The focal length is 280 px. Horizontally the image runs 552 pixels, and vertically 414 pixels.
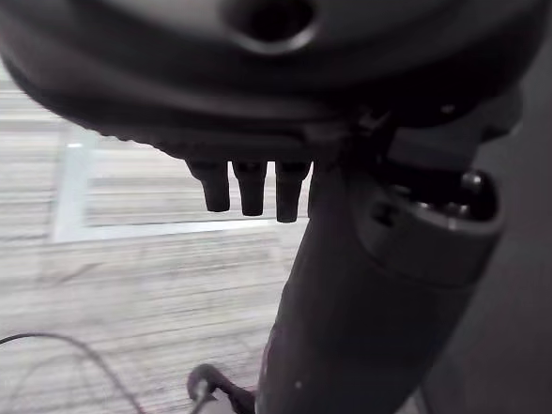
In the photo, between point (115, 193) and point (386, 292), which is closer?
point (386, 292)

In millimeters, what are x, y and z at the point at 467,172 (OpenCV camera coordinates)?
(37, -7, 54)

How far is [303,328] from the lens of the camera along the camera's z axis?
7.4cm

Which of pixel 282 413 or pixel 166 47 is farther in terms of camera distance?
pixel 282 413

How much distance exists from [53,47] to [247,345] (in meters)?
0.602

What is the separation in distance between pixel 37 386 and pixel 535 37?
0.706 metres

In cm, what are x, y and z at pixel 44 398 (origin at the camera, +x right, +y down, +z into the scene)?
(-38.9, 32.2, 47.3)

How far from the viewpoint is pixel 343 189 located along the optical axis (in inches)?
2.36

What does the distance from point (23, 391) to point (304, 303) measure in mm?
655

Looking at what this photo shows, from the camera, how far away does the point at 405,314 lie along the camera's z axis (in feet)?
0.201

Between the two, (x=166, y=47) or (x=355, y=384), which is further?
(x=355, y=384)

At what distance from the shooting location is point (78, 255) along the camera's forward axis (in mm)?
580

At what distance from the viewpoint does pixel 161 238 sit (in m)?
0.627

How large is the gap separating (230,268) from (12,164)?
20.88 inches

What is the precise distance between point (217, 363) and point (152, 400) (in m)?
0.121

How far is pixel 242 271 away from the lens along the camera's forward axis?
24.78 inches

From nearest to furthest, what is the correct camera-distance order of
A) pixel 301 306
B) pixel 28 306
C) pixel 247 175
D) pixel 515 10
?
pixel 515 10 < pixel 301 306 < pixel 247 175 < pixel 28 306

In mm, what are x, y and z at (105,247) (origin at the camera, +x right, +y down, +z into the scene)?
(-354, 85, 598)

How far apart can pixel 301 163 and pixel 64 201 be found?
0.689 m

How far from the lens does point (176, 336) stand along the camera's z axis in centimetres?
54.9

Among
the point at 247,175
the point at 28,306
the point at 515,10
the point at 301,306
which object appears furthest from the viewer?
the point at 28,306

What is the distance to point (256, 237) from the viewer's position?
26.29 inches

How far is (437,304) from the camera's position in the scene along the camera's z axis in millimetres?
59
